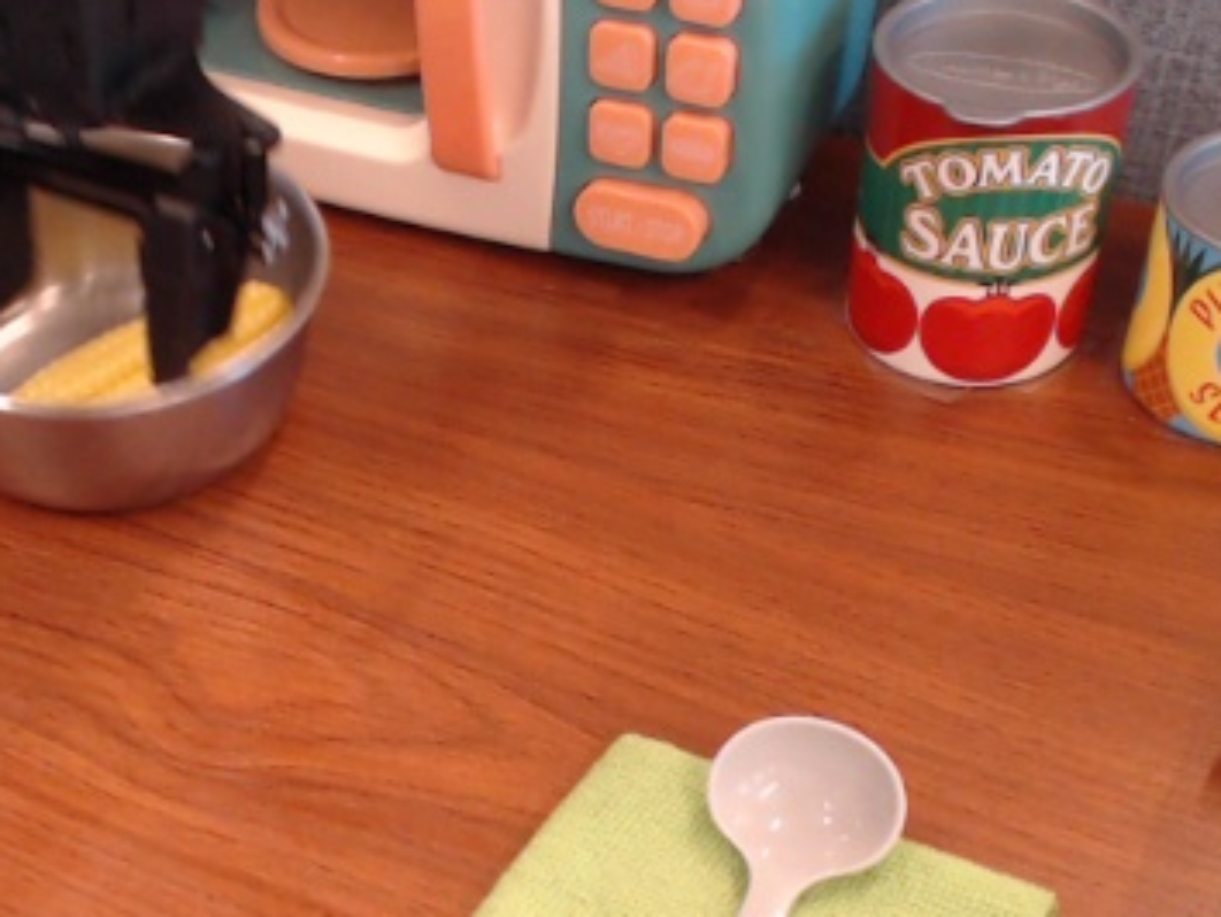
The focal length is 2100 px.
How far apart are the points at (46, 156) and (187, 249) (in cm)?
4.4
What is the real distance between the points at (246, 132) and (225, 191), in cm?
1.7
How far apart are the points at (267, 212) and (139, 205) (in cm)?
3.2
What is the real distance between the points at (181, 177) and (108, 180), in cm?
2.1
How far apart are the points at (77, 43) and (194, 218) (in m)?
0.043
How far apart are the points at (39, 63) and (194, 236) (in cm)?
4.8
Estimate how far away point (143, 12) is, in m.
0.458
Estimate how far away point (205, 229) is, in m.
0.462
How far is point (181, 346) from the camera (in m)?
0.484
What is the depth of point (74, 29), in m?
0.443
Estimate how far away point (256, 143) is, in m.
0.450
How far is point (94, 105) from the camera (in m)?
0.454
